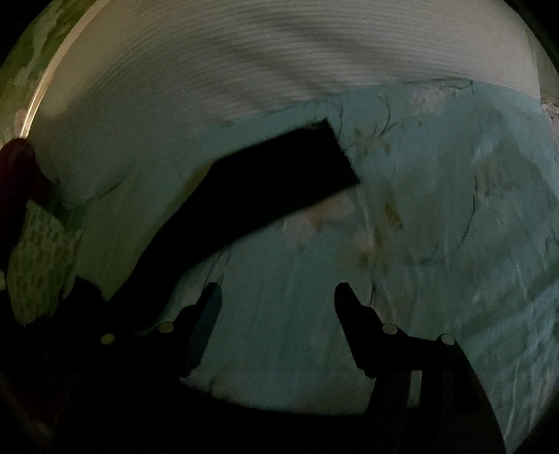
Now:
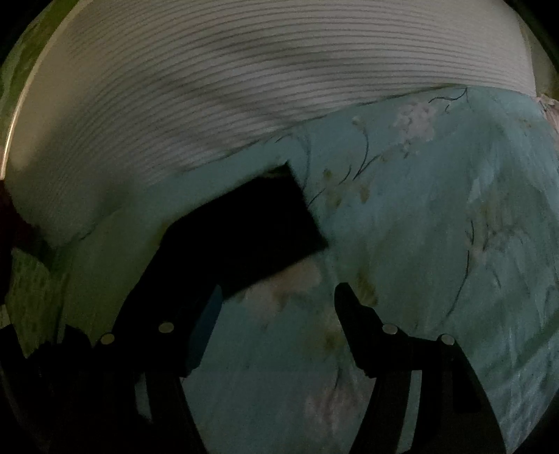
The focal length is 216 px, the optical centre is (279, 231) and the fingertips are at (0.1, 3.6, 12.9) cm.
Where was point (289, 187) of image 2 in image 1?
[326, 137]
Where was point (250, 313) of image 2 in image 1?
[287, 237]
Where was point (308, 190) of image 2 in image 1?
[341, 142]
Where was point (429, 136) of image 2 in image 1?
[439, 112]
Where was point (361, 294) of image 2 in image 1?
[388, 221]
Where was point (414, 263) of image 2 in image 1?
[430, 200]
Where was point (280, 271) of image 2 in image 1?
[316, 203]
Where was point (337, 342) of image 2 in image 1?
[370, 260]
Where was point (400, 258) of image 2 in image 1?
[418, 195]
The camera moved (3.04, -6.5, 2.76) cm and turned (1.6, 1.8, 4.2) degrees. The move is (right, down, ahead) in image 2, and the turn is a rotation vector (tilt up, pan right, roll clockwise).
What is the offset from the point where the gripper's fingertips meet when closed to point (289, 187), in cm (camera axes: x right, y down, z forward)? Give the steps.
Same point in image 1: (326, 137)
Lens distortion: too large to triangulate
Estimated depth ≈ 21.7 cm
Right of the camera = (x - centre x) × depth / focal length = (289 - 279) × 21.7 / 216 = 1.0 cm
Down from the camera = (y - centre y) × depth / focal length = (187 - 231) × 21.7 / 216 = -4.4 cm
Offset = (right, down, depth) - fingertips = (1.0, -4.4, 21.7) - (0.1, 3.6, 12.9) = (0.9, -8.0, 8.8) cm
Between the fingers? no
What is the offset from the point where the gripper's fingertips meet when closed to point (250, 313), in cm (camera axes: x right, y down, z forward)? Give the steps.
Same point in image 1: (287, 237)
Lens distortion: too large to triangulate
Estimated depth ≈ 19.3 cm
Right of the camera ≈ -2.7 cm
Down from the camera ≈ 7.7 cm
Offset = (right, down, depth) - fingertips = (-2.7, 7.7, 19.3) - (0.1, 3.6, 12.9) = (-2.8, 4.1, 6.4) cm
Between the fingers? no
